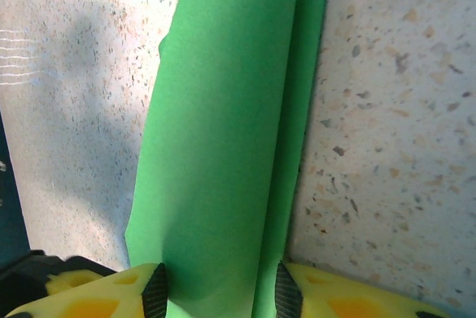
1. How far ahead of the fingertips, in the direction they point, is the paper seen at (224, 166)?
5 millimeters
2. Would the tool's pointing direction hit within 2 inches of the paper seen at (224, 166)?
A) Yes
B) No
A
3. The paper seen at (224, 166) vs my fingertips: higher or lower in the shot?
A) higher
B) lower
A
